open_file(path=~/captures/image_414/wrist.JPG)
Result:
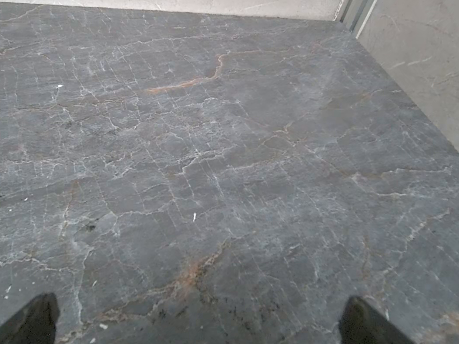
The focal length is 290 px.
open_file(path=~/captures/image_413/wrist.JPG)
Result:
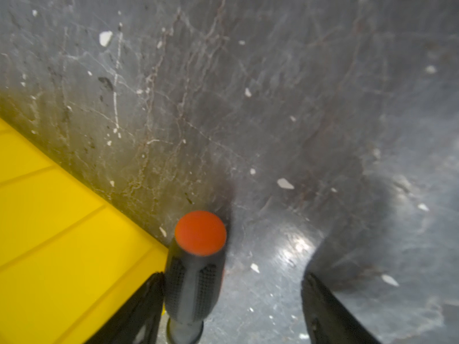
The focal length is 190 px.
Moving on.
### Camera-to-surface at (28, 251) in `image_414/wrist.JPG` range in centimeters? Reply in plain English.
Somewhere near 16.8 centimeters.

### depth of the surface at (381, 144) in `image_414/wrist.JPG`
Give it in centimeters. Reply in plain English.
That's 28.7 centimeters.

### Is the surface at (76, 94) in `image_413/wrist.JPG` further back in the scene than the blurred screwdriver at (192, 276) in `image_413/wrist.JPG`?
Yes

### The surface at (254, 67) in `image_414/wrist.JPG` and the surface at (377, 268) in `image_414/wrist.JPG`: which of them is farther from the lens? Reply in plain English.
The surface at (254, 67) in `image_414/wrist.JPG` is the more distant one.

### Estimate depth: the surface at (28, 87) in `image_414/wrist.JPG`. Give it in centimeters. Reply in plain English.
Looks like 24.7 centimeters.

